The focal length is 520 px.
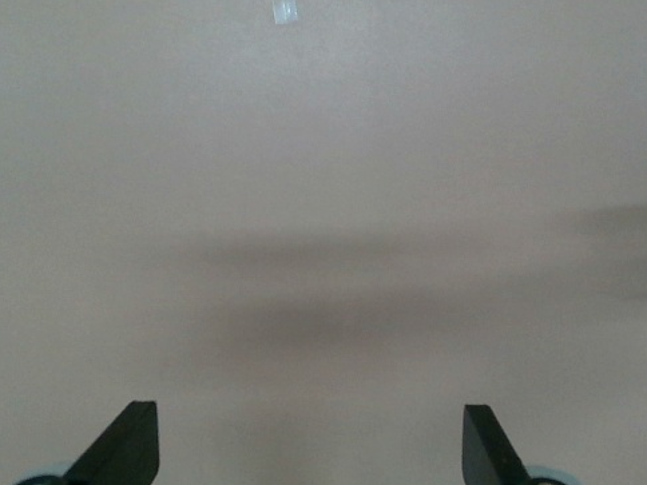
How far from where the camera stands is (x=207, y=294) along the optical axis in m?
0.600

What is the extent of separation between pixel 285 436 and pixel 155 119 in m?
0.398

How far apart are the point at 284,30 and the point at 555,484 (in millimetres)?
503

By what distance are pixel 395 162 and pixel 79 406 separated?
1.544 ft

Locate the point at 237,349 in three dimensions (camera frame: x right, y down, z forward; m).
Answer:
(-0.100, 0.124, 0.614)

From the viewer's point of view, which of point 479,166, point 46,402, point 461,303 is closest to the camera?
point 479,166

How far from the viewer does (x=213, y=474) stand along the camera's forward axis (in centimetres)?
65.4

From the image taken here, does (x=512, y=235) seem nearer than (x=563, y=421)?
Yes

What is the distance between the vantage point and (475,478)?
0.137 m

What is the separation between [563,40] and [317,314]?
40.0 centimetres

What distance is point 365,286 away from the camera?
1.948 feet

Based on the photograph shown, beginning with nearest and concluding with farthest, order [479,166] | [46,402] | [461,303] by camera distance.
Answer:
[479,166] → [461,303] → [46,402]

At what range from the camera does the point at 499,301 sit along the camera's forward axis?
0.595 m

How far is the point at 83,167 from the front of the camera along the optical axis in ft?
1.859

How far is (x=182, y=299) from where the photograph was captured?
1.974 ft

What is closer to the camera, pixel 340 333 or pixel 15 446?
pixel 340 333

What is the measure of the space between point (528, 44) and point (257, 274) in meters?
0.385

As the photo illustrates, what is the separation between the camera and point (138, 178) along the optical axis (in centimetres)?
56.9

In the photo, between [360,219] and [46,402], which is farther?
[46,402]

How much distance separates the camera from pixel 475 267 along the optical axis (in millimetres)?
587

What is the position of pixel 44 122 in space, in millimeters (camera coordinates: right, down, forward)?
(-296, -128, 555)

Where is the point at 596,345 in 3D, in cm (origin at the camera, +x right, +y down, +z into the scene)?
(32.5, 12.2, 60.5)

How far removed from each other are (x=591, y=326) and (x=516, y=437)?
16.4 cm
